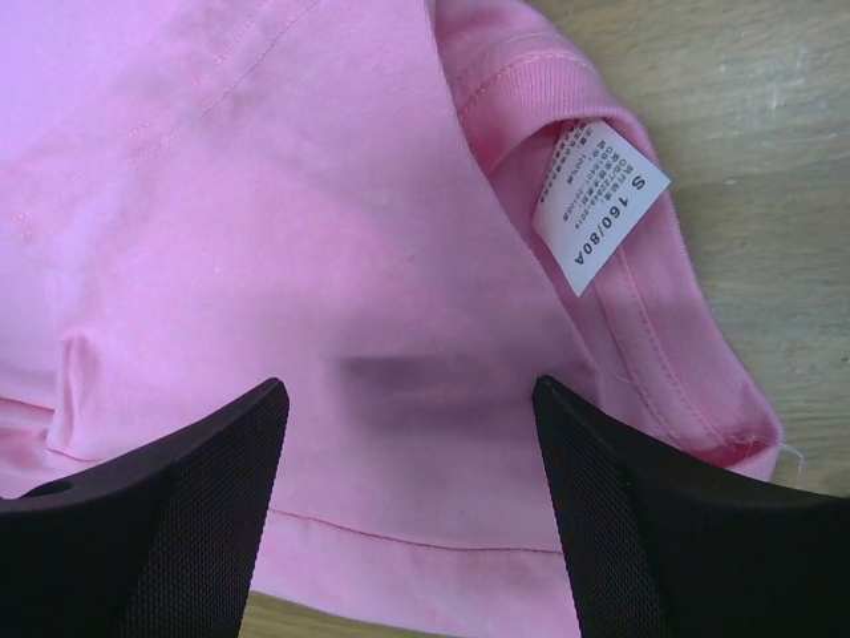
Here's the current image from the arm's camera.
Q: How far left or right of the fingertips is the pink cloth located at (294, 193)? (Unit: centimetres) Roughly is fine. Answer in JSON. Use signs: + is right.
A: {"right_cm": -3}
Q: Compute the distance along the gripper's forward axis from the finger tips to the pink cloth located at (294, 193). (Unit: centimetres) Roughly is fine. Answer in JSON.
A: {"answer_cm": 5}
